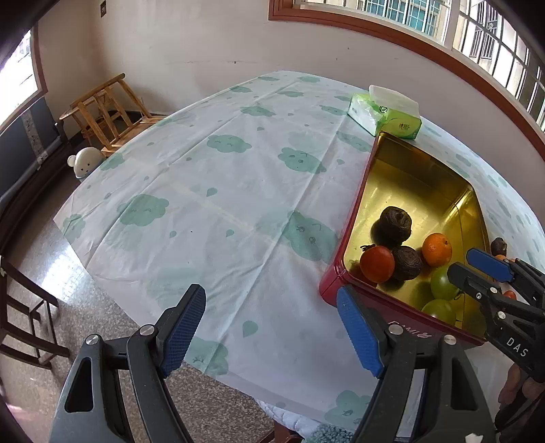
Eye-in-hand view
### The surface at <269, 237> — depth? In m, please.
0.193 m

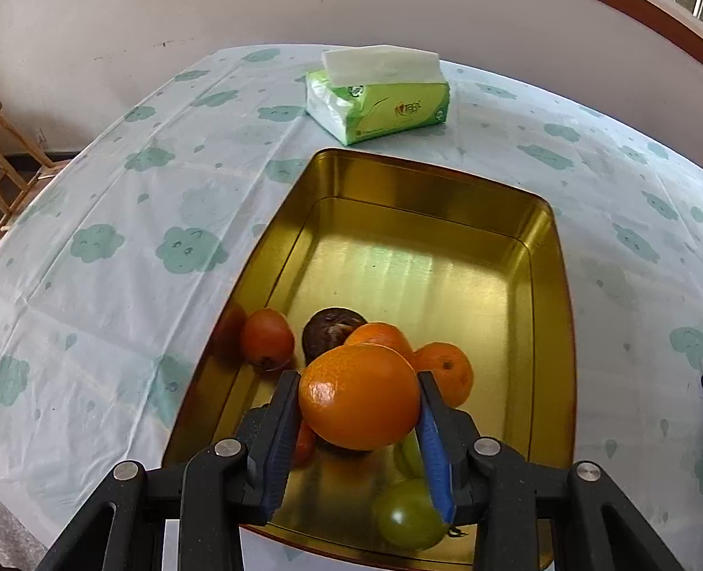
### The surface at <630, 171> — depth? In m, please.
0.363 m

